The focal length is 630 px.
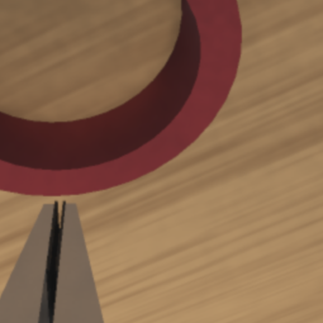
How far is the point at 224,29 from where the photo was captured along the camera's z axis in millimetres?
174

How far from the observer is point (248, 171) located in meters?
0.252

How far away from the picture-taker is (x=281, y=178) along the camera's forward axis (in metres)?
0.259

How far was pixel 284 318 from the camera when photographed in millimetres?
336

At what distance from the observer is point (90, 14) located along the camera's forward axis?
7.43 inches

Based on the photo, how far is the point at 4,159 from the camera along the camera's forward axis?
191mm

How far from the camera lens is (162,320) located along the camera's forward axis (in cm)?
31.4
